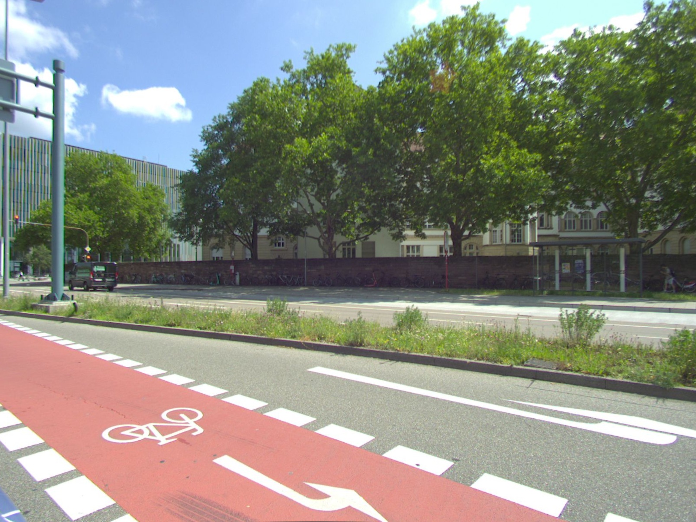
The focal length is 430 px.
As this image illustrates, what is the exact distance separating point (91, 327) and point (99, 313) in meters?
1.00

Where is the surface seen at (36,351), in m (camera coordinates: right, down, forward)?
(-5.43, 1.53, 7.22)

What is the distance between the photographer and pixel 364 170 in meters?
26.7

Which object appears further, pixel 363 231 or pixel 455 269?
pixel 363 231

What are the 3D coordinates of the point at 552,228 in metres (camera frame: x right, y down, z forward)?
(27.24, -4.26, 59.96)

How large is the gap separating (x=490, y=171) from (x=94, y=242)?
43.2m

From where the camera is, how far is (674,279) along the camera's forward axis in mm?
26296

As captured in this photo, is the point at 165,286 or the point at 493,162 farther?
the point at 165,286

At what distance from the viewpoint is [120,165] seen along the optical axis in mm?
51766

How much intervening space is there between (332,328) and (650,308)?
13484mm

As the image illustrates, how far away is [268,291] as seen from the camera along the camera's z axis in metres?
30.5

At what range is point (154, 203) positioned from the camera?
52.0m

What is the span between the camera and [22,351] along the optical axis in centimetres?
726

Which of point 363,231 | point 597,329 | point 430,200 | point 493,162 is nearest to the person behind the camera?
point 597,329

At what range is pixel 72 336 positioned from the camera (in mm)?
8764

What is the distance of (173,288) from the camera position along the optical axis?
38106 mm

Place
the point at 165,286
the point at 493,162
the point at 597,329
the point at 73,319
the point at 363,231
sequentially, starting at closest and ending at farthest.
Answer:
the point at 597,329 < the point at 73,319 < the point at 493,162 < the point at 363,231 < the point at 165,286

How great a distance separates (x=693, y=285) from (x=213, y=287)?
1343 inches

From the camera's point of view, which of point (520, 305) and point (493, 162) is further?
point (493, 162)

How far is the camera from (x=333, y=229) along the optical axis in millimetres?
34915

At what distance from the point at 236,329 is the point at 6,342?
4.49 m

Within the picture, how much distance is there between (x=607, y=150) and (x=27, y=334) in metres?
25.2

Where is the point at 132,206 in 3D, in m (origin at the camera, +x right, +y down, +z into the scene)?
(-25.81, -6.29, 50.42)
